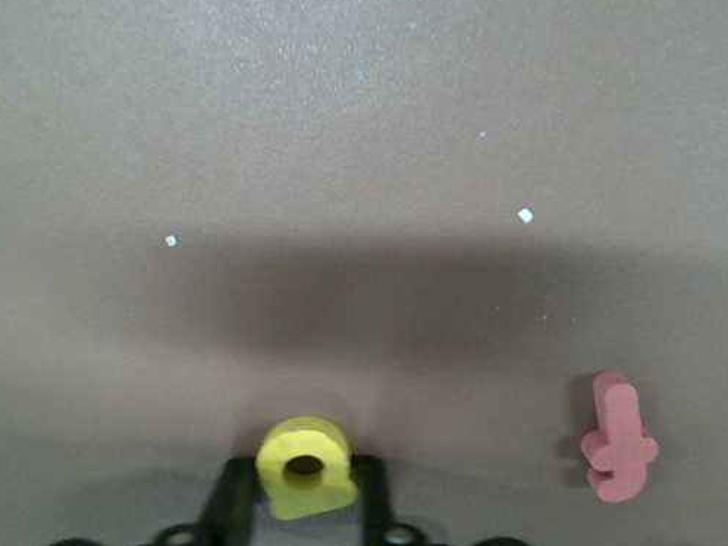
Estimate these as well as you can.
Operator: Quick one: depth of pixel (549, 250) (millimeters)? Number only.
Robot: 145
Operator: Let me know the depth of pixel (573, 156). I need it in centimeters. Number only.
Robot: 14.0
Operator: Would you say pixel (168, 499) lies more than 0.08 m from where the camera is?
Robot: Yep
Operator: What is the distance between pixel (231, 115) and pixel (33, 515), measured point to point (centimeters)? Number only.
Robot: 12.7
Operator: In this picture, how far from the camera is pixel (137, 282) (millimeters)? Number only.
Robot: 145
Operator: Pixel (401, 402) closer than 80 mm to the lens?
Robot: Nope
